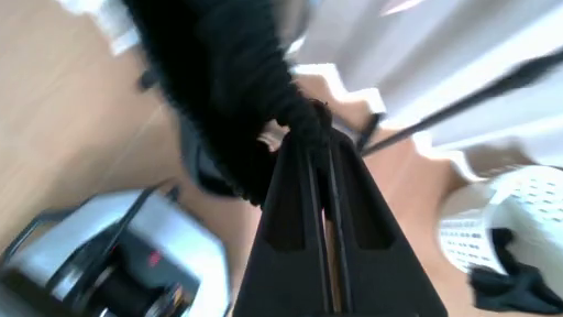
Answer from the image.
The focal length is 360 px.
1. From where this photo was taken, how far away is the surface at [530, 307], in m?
About 0.950m.
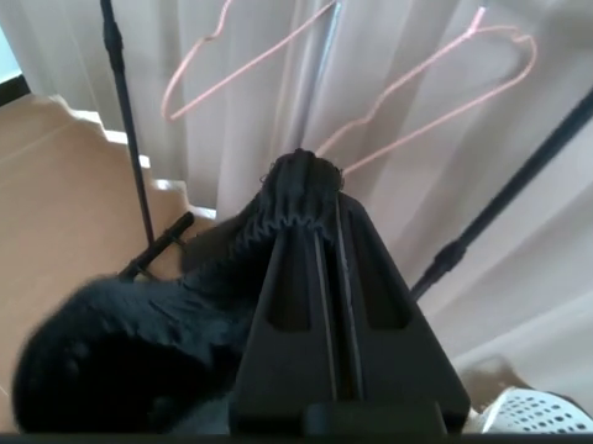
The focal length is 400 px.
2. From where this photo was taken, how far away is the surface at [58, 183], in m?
About 1.536m.
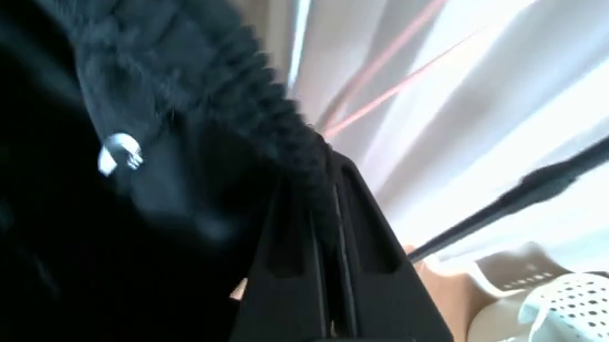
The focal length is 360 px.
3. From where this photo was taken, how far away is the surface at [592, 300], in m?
About 0.985m.
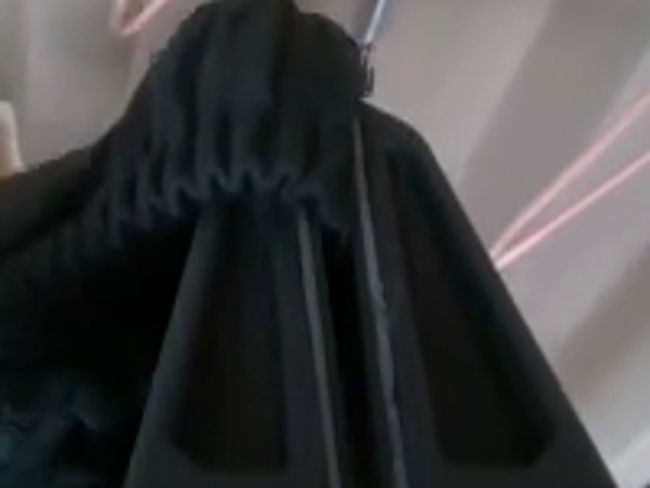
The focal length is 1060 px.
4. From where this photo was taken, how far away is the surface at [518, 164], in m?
About 0.931m.
